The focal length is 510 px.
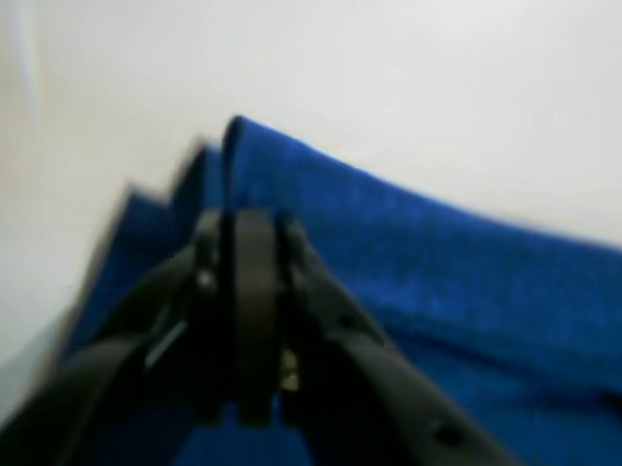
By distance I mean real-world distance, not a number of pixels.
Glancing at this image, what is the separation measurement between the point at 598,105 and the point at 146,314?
0.787 feet

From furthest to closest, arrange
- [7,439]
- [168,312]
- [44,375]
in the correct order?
[44,375] → [168,312] → [7,439]

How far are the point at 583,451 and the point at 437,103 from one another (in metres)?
0.15

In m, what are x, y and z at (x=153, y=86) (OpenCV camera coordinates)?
(-0.065, -0.059, 0.205)

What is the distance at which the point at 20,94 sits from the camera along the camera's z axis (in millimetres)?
191

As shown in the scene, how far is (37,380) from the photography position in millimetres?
169

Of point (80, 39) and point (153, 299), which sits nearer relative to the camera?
point (153, 299)

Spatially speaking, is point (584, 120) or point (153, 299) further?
point (584, 120)

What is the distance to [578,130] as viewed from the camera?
0.25m

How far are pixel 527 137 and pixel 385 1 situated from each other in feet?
0.28

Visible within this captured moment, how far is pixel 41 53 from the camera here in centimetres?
19.7

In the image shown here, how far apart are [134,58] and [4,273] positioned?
100 millimetres

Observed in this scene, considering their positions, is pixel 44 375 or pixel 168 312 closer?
pixel 168 312

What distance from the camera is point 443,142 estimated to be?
22.9cm

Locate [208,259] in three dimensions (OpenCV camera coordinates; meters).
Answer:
(-0.021, 0.005, 0.101)

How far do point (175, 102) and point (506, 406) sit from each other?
170mm

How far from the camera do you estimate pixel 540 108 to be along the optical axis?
24.4 centimetres

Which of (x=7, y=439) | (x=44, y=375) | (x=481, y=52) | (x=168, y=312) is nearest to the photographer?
(x=7, y=439)

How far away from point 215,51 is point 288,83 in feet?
0.11

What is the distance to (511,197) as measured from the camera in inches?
9.11

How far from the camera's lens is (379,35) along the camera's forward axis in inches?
9.23

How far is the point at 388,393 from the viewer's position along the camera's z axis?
0.07 metres

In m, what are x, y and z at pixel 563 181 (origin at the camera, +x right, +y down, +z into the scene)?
(0.108, -0.022, 0.239)
